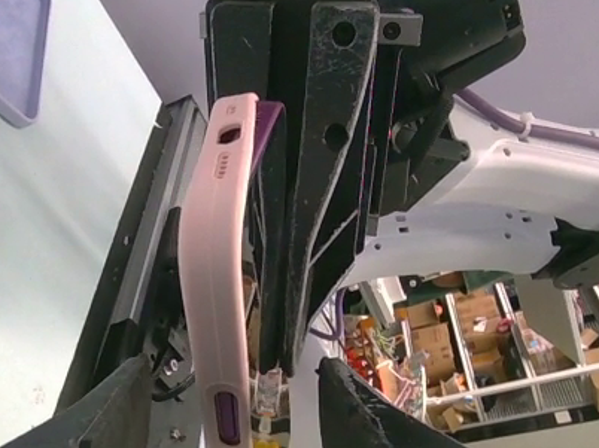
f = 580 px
| forward reach from the jaw tips to the pink case seen at <215, 200> | 0.010 m |
| the pink case seen at <215, 200> horizontal offset from tool tip | Left 0.003 m |
